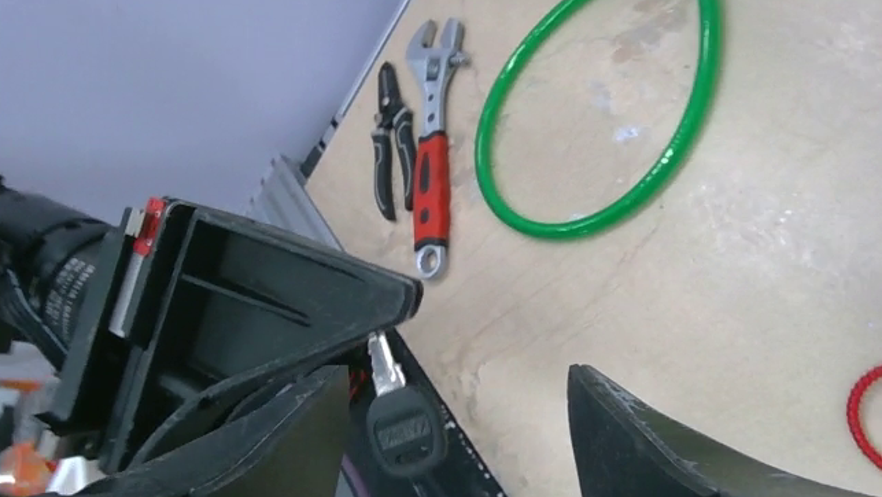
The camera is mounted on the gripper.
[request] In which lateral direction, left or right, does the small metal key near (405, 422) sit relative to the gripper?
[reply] Left, as far as I can tell.
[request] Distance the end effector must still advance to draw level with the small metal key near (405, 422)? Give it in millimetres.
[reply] Roughly 15 millimetres ahead of the tips.
